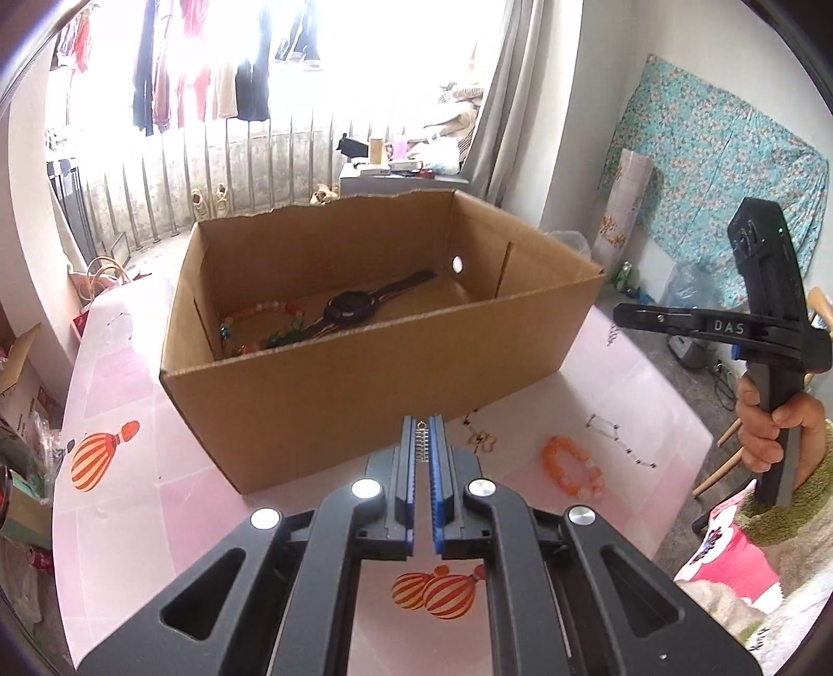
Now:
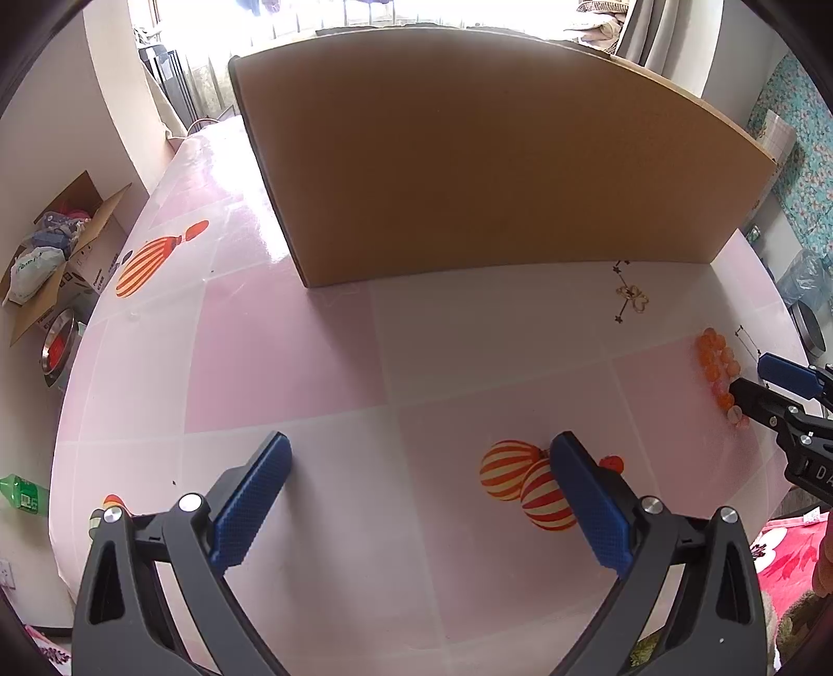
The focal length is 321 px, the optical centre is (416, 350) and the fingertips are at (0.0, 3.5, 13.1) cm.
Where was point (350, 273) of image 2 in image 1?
[270, 482]
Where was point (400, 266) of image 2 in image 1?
[304, 471]
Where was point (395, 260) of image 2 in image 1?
[300, 469]
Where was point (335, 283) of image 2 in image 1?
[261, 488]
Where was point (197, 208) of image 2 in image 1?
[123, 404]
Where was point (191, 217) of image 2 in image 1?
[121, 414]
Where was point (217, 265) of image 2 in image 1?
[163, 472]
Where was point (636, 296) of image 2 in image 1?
[485, 440]
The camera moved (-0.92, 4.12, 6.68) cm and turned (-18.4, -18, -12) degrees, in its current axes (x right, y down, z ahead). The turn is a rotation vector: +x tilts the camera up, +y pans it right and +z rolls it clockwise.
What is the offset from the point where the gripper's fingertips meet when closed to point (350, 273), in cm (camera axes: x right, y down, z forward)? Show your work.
Match in image 1: (270, 482)
Lens distortion: too large to triangulate
Estimated depth: about 14.3 cm
Right of the camera = (x - centre x) * depth / focal length = (350 - 416) * 14.3 / 321 = -2.9 cm
Down from the camera = (y - centre y) * depth / focal length = (273 - 350) * 14.3 / 321 = -3.4 cm
Offset = (right, down, depth) - fingertips = (-2.9, -3.4, 14.3) - (0.0, 3.5, 13.1) = (-2.9, -6.9, 1.2) cm
If I closed now, would that point be between the fingertips? no
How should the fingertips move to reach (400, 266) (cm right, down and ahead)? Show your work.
Match in image 1: (304, 471)
Lens distortion: too large to triangulate
Estimated depth: about 14.3 cm
Right of the camera = (x - centre x) * depth / focal length = (400 - 416) * 14.3 / 321 = -0.7 cm
Down from the camera = (y - centre y) * depth / focal length = (266 - 350) * 14.3 / 321 = -3.7 cm
Offset = (right, down, depth) - fingertips = (-0.7, -3.7, 14.3) - (0.0, 3.5, 13.1) = (-0.7, -7.2, 1.2) cm
If I closed now, would that point be between the fingertips? no
